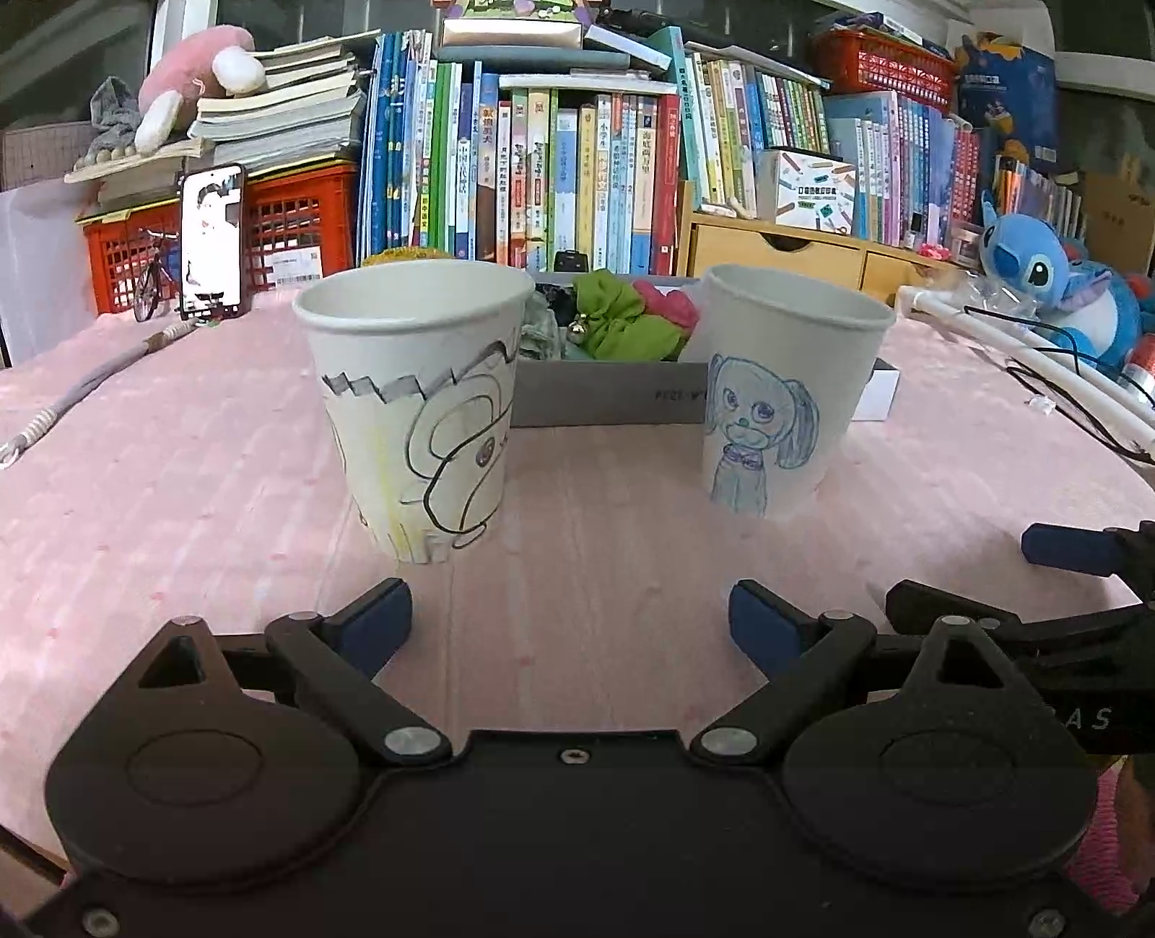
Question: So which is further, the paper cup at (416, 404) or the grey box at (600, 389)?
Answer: The grey box.

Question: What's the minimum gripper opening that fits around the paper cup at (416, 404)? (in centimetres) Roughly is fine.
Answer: About 6 centimetres.

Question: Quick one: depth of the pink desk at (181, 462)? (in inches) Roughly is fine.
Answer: About 9 inches.

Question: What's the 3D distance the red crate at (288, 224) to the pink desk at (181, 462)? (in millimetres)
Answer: About 386 millimetres.

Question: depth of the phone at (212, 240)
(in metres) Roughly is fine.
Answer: About 0.43 metres.

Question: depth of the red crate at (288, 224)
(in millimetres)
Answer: About 488 millimetres.

